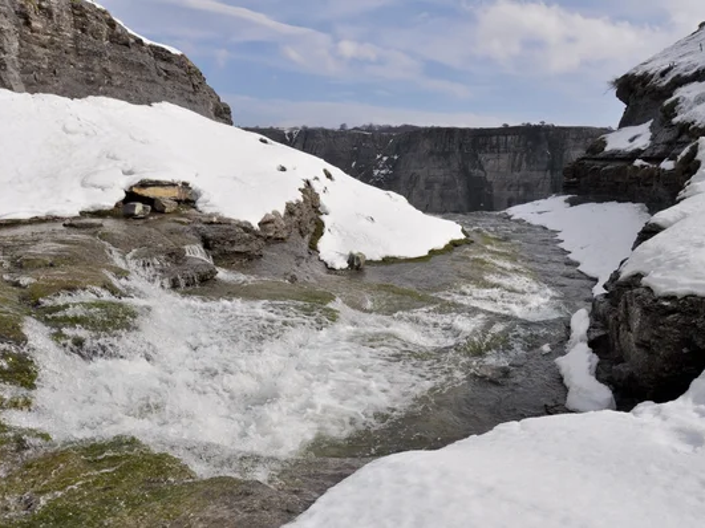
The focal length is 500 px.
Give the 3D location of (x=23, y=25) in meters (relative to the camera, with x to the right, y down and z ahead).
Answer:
(-15.18, -10.99, 23.22)

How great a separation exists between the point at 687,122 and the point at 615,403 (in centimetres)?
3021

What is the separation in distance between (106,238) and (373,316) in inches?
328

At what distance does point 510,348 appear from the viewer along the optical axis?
45.1 ft

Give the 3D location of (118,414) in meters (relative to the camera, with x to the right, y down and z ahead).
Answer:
(-3.58, 2.31, 7.71)

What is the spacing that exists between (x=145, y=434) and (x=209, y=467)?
1.21 meters

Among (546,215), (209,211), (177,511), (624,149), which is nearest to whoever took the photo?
(177,511)

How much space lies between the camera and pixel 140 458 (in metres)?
6.24

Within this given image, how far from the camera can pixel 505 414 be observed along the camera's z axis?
1008cm

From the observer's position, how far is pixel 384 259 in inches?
991

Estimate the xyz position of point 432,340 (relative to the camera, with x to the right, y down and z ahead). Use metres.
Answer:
(2.17, 2.09, 13.75)

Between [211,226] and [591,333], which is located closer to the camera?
[591,333]

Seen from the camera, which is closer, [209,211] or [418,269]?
[209,211]

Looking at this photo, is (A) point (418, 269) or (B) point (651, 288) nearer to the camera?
(B) point (651, 288)

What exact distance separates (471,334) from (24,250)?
12004 mm

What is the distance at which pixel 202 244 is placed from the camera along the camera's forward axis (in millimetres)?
17603

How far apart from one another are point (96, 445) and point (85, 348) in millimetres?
3084

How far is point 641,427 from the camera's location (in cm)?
639

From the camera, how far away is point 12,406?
6908 millimetres

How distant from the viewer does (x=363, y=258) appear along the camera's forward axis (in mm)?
23844

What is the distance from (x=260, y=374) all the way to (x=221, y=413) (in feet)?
5.23

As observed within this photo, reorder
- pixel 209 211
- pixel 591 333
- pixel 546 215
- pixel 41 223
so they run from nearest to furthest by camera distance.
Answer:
pixel 591 333, pixel 41 223, pixel 209 211, pixel 546 215

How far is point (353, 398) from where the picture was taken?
9.92 m
